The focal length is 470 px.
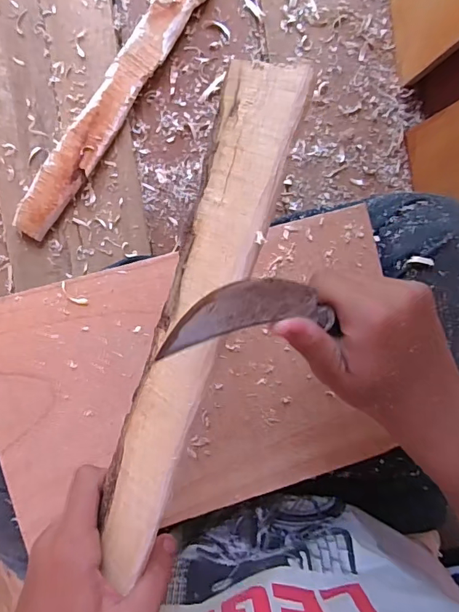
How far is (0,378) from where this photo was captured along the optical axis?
351mm

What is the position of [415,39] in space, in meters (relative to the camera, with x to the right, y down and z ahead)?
(0.209, -0.300, 0.527)

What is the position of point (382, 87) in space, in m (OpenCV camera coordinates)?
(0.189, -0.271, 0.582)

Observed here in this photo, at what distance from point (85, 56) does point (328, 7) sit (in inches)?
11.90

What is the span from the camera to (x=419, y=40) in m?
0.519

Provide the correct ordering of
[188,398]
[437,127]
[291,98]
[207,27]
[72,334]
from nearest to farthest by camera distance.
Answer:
1. [291,98]
2. [188,398]
3. [72,334]
4. [437,127]
5. [207,27]

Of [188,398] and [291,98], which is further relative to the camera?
[188,398]

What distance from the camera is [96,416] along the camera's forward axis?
364 mm

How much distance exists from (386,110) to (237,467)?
463 millimetres

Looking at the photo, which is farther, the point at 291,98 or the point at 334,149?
the point at 334,149

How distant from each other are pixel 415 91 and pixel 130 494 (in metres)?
0.556

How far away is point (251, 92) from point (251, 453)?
26.9cm

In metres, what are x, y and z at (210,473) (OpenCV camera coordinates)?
(-0.016, 0.130, 0.375)

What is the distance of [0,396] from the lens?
1.152 feet

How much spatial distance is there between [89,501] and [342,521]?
0.244 metres

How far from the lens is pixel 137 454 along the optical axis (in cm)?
27.0

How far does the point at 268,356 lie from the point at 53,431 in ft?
0.580

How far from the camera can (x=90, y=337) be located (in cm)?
36.0

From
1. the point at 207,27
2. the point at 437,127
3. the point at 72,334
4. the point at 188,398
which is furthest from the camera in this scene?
the point at 207,27

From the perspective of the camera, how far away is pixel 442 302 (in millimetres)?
412

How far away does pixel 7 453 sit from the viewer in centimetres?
35.3

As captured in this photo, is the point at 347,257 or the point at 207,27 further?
the point at 207,27

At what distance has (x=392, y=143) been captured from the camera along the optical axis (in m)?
0.588
